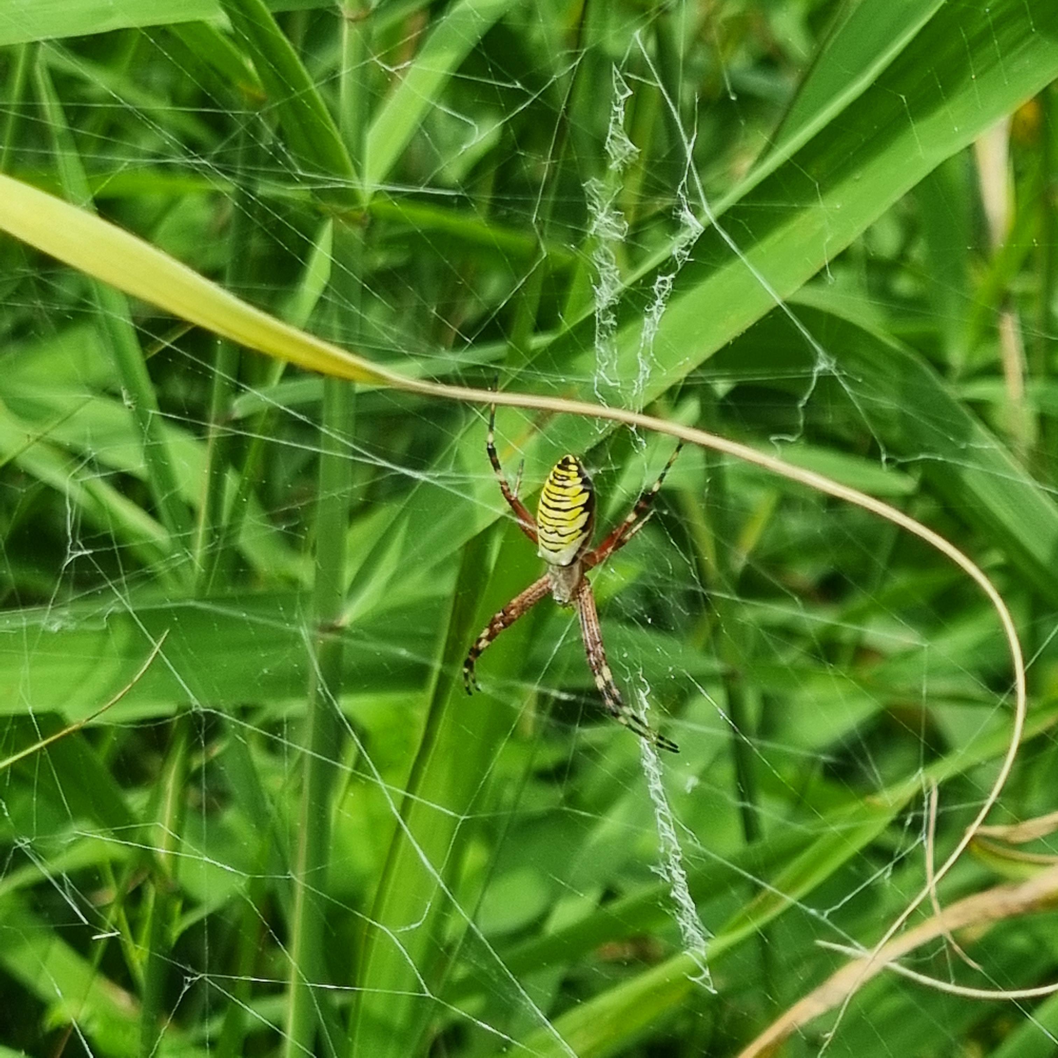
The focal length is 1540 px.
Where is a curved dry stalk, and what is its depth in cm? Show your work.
Pixel: (932, 875)
Edge pixels: (930, 784), (979, 972)
Size in the image = √((979 − 930)² + (972 − 784)²) = 194 px
Actual size ≈ 2.5 cm
Distance from the camera = focal length × actual size / size in the image = 1540 × 2.5 / 194 = 19.8 cm
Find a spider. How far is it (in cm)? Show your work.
Pixel: (568, 566)
Edge pixels: (495, 407), (641, 738)
Size in the image = √((641 − 495)² + (738 − 407)²) = 362 px
Actual size ≈ 5.0 cm
Distance from the camera = focal length × actual size / size in the image = 1540 × 5.0 / 362 = 21.3 cm
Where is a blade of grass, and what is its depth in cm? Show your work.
Pixel: (123, 337)
Edge pixels: (38, 61), (182, 548)
Size in the image = √((182 − 38)² + (548 − 61)²) = 508 px
Actual size ≈ 7.5 cm
Distance from the camera = focal length × actual size / size in the image = 1540 × 7.5 / 508 = 22.7 cm
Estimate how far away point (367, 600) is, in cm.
20.8
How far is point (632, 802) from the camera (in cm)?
23.5
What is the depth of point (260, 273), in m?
0.242
